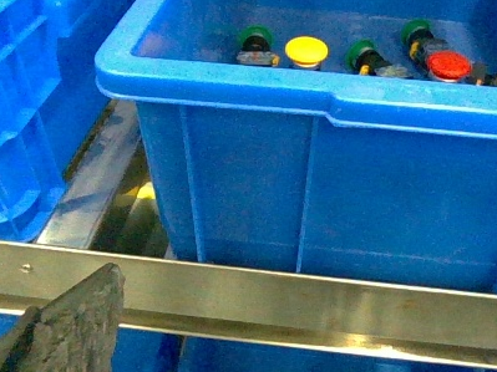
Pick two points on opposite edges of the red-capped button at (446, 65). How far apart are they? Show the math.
True size ≈ 4.7 cm
Edge pixels: (426, 65), (471, 65)
Size in the image = 471 - 426 = 45 px
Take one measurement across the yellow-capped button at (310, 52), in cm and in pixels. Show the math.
True size ≈ 4.6 cm
Edge pixels: (285, 52), (328, 52)
Size in the image = 328 - 285 = 43 px
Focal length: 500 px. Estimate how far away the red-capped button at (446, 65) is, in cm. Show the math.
Distance = focal length * true size / size in the image = 500 * 4.7 / 45 = 52.2 cm
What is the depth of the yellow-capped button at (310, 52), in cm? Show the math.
Distance = focal length * true size / size in the image = 500 * 4.6 / 43 = 53.5 cm
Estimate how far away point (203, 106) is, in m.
0.243
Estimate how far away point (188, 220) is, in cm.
31.4
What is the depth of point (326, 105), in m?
0.228
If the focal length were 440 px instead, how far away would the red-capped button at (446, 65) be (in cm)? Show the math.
Distance = focal length * true size / size in the image = 440 * 4.7 / 45 = 46.0 cm
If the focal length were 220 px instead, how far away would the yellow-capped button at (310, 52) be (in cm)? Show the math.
Distance = focal length * true size / size in the image = 220 * 4.6 / 43 = 23.5 cm
